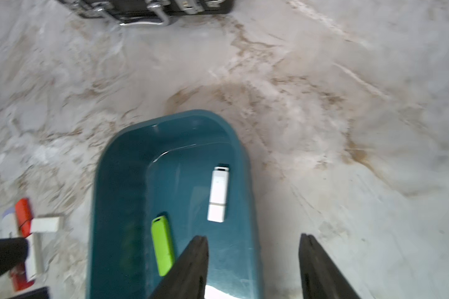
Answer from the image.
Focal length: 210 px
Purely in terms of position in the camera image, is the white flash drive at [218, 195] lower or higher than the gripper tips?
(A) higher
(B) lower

(A)

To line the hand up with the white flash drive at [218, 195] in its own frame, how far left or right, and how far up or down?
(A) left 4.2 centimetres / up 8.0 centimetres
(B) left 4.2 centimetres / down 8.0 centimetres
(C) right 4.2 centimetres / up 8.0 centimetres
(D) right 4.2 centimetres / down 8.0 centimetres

(B)

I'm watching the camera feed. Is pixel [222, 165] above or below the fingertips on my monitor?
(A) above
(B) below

(A)

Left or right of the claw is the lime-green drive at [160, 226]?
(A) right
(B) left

(B)

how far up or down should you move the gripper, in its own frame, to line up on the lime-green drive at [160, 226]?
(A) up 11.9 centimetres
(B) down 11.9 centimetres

(B)

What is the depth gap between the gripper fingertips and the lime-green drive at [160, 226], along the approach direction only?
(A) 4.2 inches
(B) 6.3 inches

(A)

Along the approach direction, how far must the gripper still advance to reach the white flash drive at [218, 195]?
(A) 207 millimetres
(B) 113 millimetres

(B)

